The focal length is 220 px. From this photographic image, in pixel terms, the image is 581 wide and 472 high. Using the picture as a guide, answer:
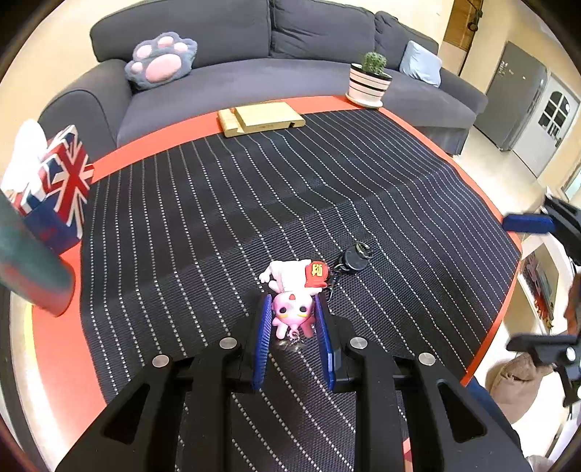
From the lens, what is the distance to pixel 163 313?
15.5 centimetres

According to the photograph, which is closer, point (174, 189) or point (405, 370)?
point (405, 370)

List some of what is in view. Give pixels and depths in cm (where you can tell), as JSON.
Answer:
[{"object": "potted cactus", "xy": [369, 81], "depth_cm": 36.7}, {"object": "wooden stand", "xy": [259, 118], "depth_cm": 31.3}, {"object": "round red table", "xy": [163, 145], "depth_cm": 28.6}, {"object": "grey sofa", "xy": [254, 47]}, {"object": "Union Jack tissue box", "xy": [59, 181]}]

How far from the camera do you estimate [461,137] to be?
1192 millimetres

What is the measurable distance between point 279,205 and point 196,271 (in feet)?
0.35

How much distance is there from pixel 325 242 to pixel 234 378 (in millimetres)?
159

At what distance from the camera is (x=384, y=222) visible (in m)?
0.23

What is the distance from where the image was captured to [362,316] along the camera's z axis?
17.2 centimetres

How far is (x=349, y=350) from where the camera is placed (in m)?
0.07

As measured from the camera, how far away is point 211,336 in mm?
152

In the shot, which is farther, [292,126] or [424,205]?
[292,126]

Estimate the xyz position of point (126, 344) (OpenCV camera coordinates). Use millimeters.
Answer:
(-138, 89, 134)

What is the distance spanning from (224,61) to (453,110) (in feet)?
4.18

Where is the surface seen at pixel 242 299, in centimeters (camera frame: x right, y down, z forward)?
(-3.9, 5.1, 17.2)

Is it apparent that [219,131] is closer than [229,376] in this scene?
No

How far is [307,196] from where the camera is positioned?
0.24m

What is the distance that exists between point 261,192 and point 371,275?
0.14 meters

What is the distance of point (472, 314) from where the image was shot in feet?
0.58
